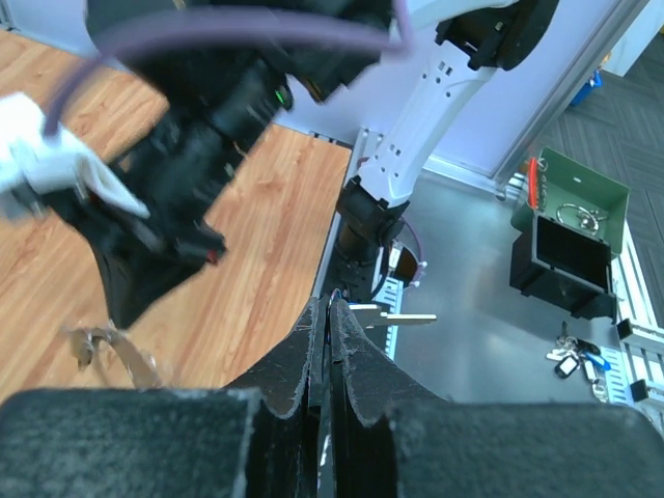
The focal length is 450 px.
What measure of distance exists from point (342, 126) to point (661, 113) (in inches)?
137.92

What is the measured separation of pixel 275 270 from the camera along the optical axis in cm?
64.6

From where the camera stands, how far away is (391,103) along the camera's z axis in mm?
842

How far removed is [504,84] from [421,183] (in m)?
0.22

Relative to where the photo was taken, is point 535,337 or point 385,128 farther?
point 385,128

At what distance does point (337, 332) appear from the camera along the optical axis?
114mm

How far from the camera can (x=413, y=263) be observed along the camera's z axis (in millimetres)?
711

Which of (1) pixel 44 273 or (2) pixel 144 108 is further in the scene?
(2) pixel 144 108

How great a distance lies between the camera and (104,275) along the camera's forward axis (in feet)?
0.95

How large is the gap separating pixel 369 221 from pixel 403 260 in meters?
0.16

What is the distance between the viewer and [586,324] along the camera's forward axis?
28.74 inches

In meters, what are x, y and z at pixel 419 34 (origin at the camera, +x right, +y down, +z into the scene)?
(0.144, -0.351, 0.735)

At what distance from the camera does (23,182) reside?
0.18 meters

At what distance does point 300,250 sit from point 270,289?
86 millimetres

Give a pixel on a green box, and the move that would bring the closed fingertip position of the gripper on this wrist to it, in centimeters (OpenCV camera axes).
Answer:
[583,185], offset (50.9, -14.7, 75.2)

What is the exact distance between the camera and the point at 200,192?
268 mm

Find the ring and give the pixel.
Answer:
[106,347]

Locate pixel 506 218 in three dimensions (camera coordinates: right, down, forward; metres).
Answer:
(0.328, -0.057, 0.841)

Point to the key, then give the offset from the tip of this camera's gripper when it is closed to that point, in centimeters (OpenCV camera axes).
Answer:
(568, 365), offset (35.5, 15.6, 51.7)

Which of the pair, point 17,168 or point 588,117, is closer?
point 17,168
